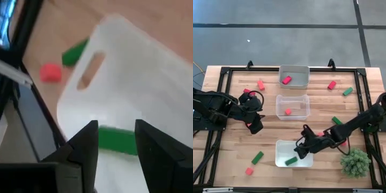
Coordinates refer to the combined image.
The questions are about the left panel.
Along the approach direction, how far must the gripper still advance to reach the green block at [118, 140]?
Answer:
About 0.093 m
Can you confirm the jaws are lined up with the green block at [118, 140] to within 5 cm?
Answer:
No
